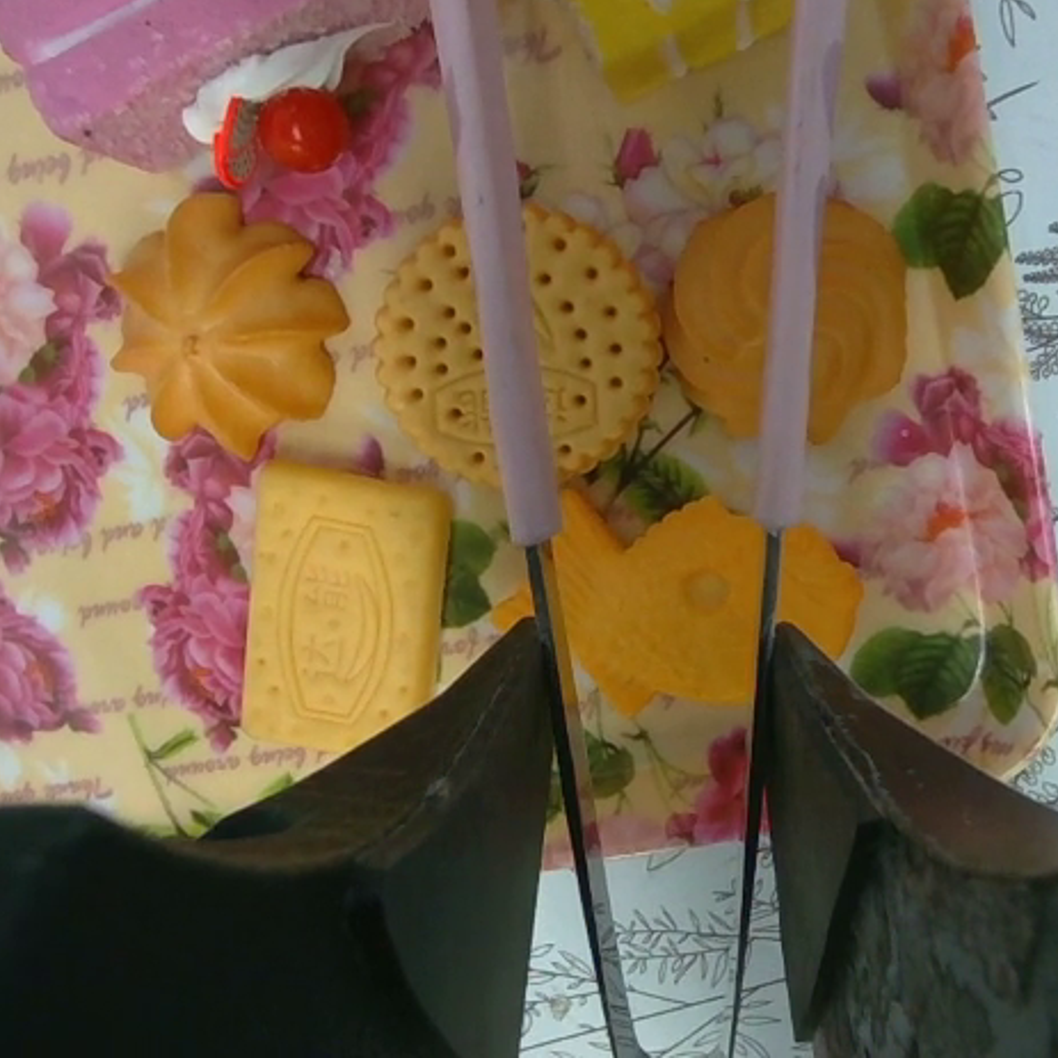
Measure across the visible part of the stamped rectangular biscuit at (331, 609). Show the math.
Real size: about 3.6 cm
Edges: (251, 602), (440, 619)
Size in pixels = sqrt((440 - 251)^2 + (619 - 602)^2) = 190 px
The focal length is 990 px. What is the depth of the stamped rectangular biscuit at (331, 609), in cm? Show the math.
Distance from the camera = focal length * real size / size in pixels = 990 * 3.6 / 190 = 18.8 cm
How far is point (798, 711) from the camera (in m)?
0.105
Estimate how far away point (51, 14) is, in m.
0.141
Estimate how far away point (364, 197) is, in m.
0.170
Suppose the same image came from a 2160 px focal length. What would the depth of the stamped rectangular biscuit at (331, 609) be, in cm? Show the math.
Distance from the camera = focal length * real size / size in pixels = 2160 * 3.6 / 190 = 40.9 cm
